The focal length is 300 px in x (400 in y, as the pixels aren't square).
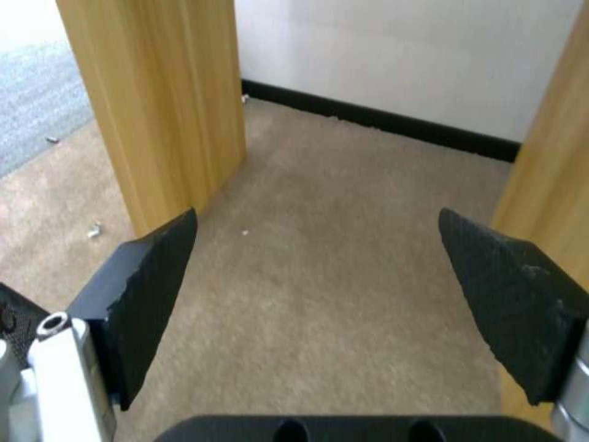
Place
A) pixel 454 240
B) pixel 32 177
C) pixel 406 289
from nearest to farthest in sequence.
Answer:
pixel 454 240 < pixel 406 289 < pixel 32 177

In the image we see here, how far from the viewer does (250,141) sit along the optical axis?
941mm

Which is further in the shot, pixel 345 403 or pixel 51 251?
pixel 51 251

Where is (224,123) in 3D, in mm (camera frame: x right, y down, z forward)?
(-181, -187, 769)

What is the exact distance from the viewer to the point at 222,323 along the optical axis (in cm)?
56.1

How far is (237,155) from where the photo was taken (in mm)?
858

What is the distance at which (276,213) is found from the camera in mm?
741

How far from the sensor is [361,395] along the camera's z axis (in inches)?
19.07

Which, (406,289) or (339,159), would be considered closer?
(406,289)

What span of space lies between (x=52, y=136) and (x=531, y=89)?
141.9 cm

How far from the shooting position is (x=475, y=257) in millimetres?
100

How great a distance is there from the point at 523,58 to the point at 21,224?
4.176 ft

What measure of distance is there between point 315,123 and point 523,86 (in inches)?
22.74

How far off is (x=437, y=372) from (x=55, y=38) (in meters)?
2.07

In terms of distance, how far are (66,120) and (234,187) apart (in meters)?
0.71

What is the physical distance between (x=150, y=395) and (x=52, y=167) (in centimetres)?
68.4

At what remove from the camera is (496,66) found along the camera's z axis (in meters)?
0.78

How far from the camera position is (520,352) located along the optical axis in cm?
8.2

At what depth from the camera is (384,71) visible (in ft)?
2.94

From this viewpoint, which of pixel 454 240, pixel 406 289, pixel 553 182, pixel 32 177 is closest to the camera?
pixel 454 240

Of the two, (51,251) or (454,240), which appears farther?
(51,251)

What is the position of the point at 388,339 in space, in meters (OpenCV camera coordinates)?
(0.170, 0.162, 0.541)

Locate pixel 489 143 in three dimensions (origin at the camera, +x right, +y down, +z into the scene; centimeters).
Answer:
(57.1, -16.8, 86.6)
